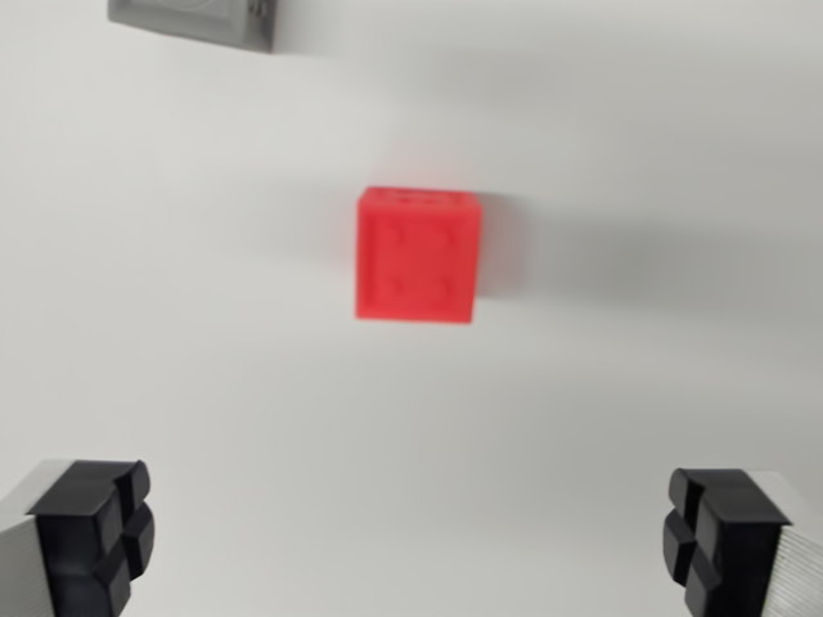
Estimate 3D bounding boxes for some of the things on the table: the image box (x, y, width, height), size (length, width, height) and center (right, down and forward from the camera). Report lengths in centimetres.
red toy block: [356, 188, 126, 135]; [5.5, 5.2, 5.2]; [0.3, -2.8, 30.8] cm

